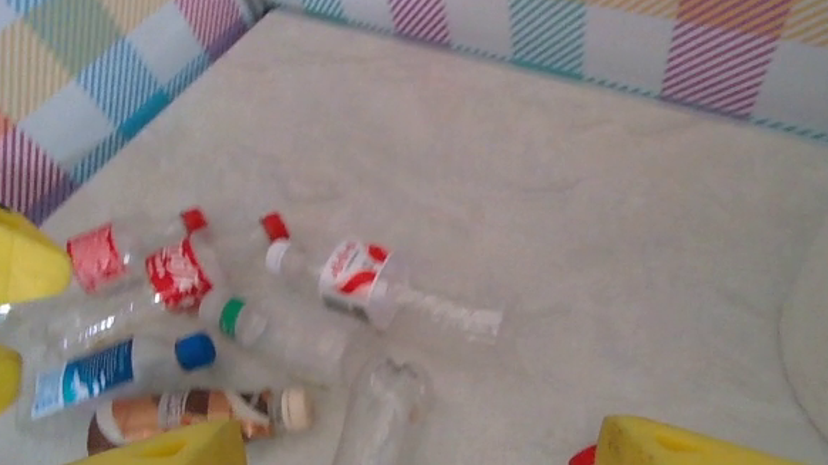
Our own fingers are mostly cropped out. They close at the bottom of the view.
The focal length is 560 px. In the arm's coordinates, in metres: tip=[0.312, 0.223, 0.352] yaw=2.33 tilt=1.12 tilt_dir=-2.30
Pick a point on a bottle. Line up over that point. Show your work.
Bottle: at (266, 413)
Where the gripper would land: below the picture
Gap right in the picture ~ -0.170 m
Gap up in the picture ~ 0.124 m
Picture right, in the arm's axes = (cos(yaw), sin(yaw)) = (cos(2.33), sin(2.33)) = (-0.688, 0.725)
Picture up, in the arm's axes = (-sin(yaw), cos(yaw)) = (-0.725, -0.688)
Move = gap right * picture right + gap up * picture up = -0.170 * (-0.688, 0.725) + 0.124 * (-0.725, -0.688) = (0.027, -0.209) m
New position = tip + move = (0.312, 0.223) + (0.027, -0.209) = (0.339, 0.014) m
Length of the move = sqrt(0.027**2 + (-0.209)**2) = 0.211 m
Lined up before the move (within 0.02 m)? 0.211 >= 0.02, so no
